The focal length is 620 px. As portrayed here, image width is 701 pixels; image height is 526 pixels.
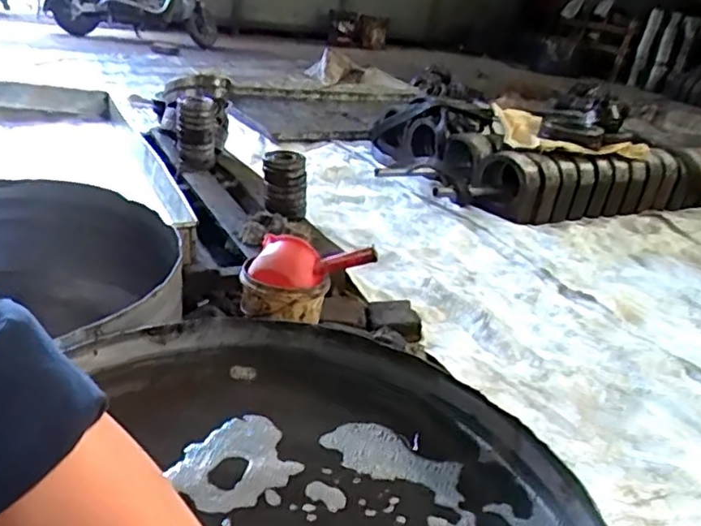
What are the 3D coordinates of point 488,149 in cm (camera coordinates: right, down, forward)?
(48.9, -40.5, 227.2)

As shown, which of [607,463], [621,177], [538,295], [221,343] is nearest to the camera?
[221,343]

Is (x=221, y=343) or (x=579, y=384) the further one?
(x=579, y=384)

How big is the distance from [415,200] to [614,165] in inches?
27.04

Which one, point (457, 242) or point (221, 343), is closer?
point (221, 343)

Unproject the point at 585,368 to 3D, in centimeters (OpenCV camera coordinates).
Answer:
(53.4, 24.2, 146.7)

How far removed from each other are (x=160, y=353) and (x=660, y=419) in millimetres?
1070

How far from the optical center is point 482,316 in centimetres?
158.4

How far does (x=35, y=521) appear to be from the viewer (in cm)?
24.9

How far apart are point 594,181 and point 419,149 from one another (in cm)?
70.7

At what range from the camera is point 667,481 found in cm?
114.8

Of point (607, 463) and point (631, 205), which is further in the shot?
point (631, 205)

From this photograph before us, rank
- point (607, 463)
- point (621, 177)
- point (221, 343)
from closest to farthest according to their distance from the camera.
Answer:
point (221, 343), point (607, 463), point (621, 177)

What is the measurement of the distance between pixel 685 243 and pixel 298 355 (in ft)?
5.843

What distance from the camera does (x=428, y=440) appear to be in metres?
0.729

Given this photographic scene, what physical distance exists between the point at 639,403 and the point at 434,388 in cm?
86.3

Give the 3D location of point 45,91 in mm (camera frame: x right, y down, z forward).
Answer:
(-1237, -697, 2454)

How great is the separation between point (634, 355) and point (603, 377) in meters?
0.133

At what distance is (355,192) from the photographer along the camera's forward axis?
2.351 m

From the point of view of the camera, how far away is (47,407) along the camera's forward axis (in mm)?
246

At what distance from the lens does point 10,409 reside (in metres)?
0.235

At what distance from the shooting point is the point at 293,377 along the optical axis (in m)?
0.761

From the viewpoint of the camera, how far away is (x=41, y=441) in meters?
0.239
